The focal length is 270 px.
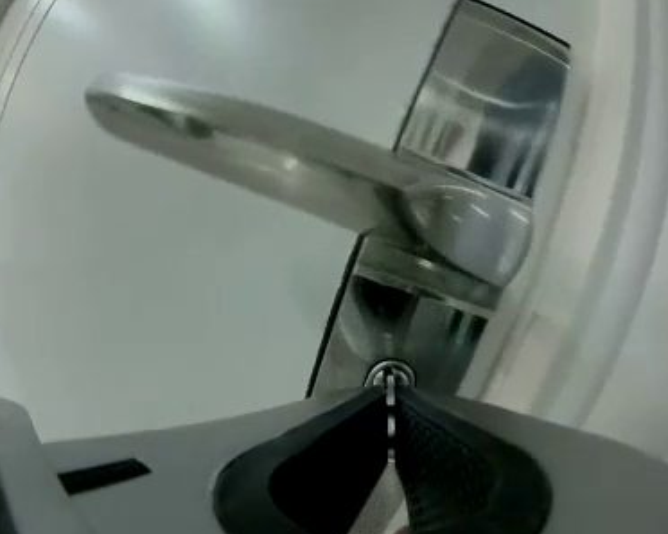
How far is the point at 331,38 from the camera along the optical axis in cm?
11.3

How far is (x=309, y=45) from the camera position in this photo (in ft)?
0.38

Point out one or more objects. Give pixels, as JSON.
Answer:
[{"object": "small round keyhole", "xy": [388, 378]}, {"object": "key", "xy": [392, 425]}]

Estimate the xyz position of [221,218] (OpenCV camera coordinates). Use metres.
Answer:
(-0.057, -0.024, 0.134)

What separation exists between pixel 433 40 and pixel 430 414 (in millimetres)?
166

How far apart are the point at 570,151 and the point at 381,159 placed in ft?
0.37

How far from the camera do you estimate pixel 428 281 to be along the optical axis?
105 mm

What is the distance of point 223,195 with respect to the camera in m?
0.13

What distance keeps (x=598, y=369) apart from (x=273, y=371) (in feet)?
0.50

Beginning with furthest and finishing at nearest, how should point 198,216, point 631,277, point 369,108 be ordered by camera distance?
point 198,216 → point 369,108 → point 631,277

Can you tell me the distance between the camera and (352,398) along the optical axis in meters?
0.10

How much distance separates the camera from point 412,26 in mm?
104

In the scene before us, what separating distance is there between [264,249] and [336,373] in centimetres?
6.7

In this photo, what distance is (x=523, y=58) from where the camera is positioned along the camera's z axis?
89mm

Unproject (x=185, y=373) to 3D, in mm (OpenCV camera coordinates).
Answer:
(-88, 61, 150)

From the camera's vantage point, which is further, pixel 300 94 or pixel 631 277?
pixel 300 94

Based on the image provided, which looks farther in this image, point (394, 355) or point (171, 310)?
point (171, 310)

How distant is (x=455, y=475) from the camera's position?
0.214 ft
